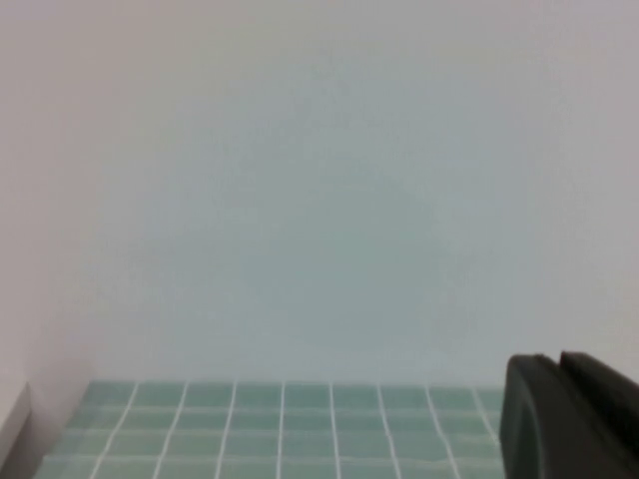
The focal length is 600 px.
camera to the spot at pixel column 413, row 229 distance pls
Use metres. Format: JSON
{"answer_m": 0.593}
Camera distance of the spot at pixel column 290, row 416? Use metres. Format: JSON
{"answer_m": 0.628}
Please report the distance between the lens and the spot at pixel column 41, row 20. Use metres. Format: JSON
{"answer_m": 0.508}
